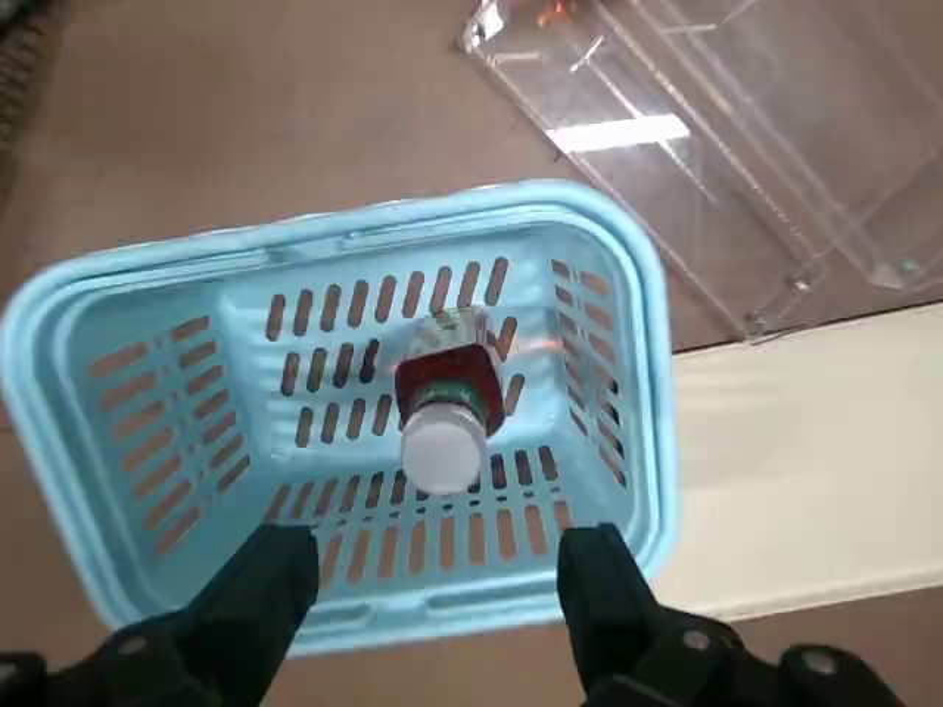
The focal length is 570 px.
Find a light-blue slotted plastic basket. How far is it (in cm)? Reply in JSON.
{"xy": [227, 318], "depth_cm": 44.0}
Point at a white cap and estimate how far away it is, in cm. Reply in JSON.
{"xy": [444, 451], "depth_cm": 25.8}
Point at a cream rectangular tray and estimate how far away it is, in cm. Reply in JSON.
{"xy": [811, 457], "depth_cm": 48.5}
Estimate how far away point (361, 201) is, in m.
0.426
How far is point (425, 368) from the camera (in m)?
0.319
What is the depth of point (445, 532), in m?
0.374
